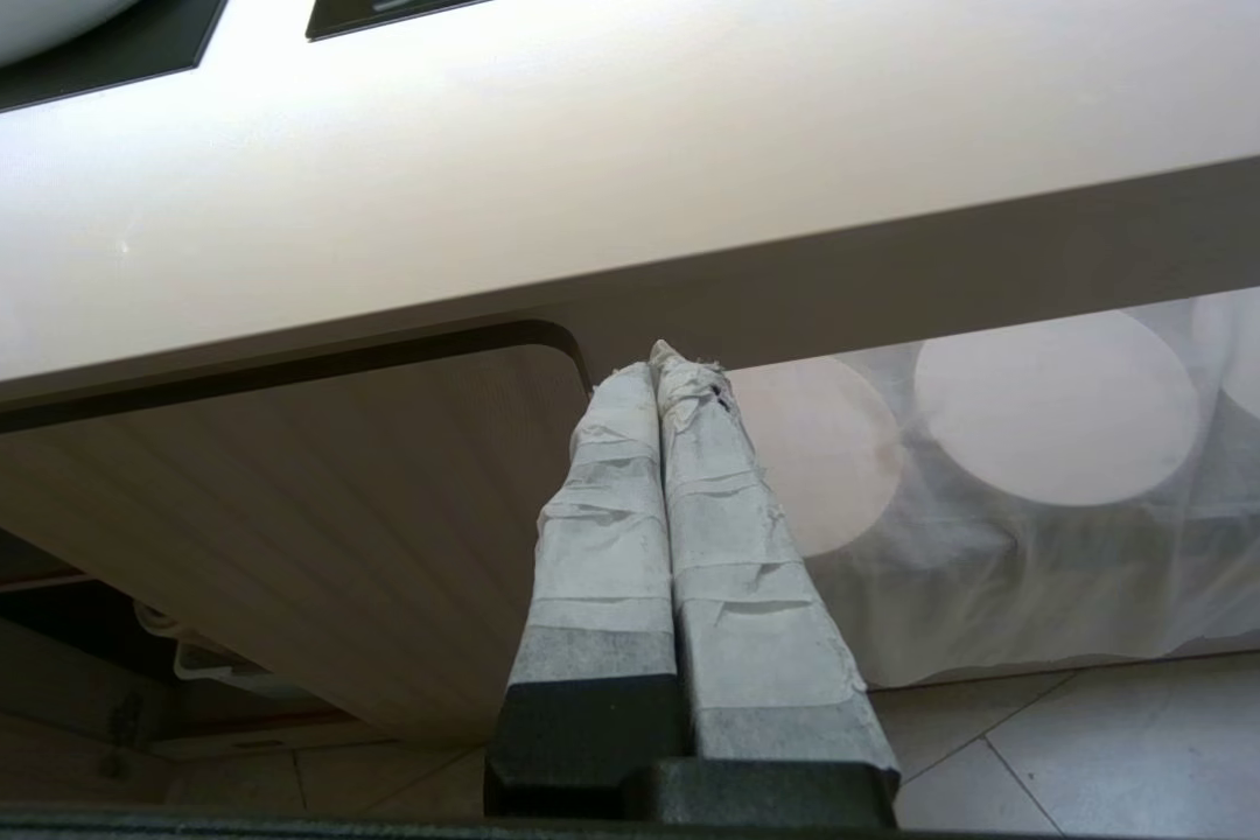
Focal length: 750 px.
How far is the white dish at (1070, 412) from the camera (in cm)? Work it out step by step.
Real size ≈ 24.4 cm
Edges: (932, 434), (1196, 393)
Apparent size = √((1196 − 932)² + (434 − 393)²) = 267 px
Distance from the camera = focal length × real size ÷ apparent size = 750 × 24.4 ÷ 267 = 68.5 cm
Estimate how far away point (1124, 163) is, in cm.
30.3
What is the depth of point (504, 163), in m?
0.38
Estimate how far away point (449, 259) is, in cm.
34.5
